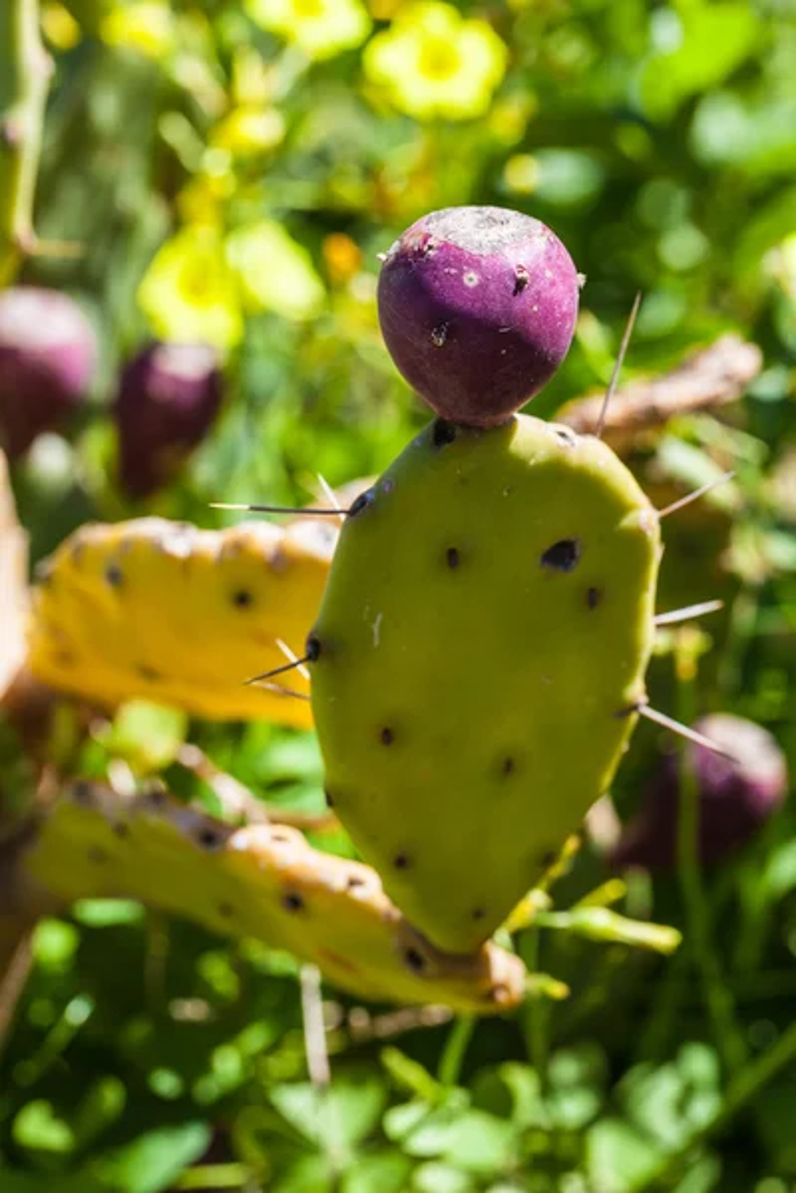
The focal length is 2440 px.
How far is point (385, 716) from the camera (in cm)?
60.7
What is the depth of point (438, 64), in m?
1.06
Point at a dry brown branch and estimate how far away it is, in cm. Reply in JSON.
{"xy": [669, 394], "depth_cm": 76.8}
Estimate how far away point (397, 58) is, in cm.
106.6
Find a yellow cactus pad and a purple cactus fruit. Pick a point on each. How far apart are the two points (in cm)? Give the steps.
Yellow cactus pad: at (259, 897), depth ≈ 69.3 cm
Purple cactus fruit: at (478, 311), depth ≈ 54.3 cm
Difference across the image ≈ 16.0 cm
Depth difference = 69.3 - 54.3 = 15.0 cm
Distance = √(difference across the image² + depth difference²) = √(16.0² + 15.0²) = 21.9 cm
